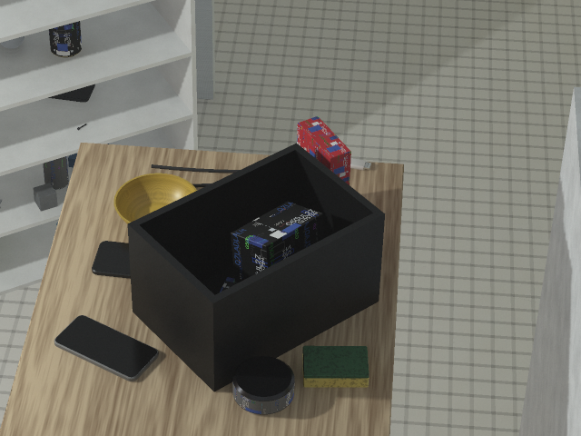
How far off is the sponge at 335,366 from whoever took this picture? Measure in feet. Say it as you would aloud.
Eight feet
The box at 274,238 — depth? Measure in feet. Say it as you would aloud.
Eight feet
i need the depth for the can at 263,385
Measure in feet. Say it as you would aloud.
Eight feet
